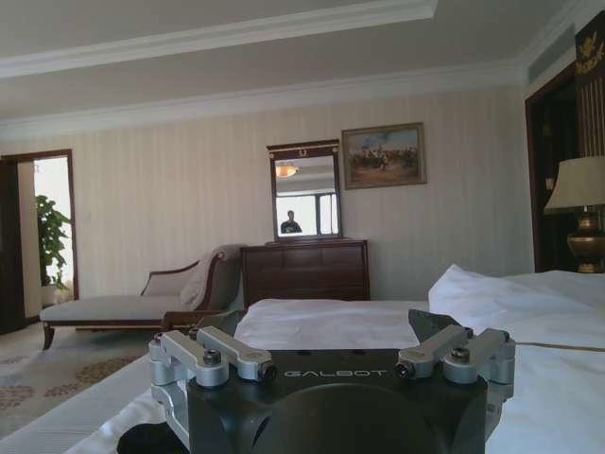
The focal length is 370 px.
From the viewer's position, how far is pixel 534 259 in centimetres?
341.7

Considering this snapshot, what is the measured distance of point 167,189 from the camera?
4.022 m

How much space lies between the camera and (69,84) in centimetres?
342.1

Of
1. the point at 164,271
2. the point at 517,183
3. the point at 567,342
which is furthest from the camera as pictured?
the point at 164,271

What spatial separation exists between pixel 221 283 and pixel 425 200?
209.2 cm

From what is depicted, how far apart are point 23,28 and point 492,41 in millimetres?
3666

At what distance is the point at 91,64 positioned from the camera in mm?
3077

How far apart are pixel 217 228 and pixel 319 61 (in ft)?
6.279

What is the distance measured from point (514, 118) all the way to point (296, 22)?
7.294ft

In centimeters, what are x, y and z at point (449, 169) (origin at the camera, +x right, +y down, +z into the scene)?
(140.9, -59.7, 358.5)

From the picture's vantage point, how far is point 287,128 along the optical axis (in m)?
3.826

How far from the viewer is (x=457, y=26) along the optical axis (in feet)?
9.343

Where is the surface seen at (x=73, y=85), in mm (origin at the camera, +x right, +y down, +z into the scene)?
(-2145, -1361, 3448)

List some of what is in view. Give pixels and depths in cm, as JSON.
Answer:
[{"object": "black shirt", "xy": [151, 440], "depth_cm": 50.4}]

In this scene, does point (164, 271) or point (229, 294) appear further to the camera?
point (164, 271)

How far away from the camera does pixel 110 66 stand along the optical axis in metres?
3.133

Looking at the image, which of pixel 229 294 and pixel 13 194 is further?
pixel 13 194

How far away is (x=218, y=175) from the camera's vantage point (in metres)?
3.937
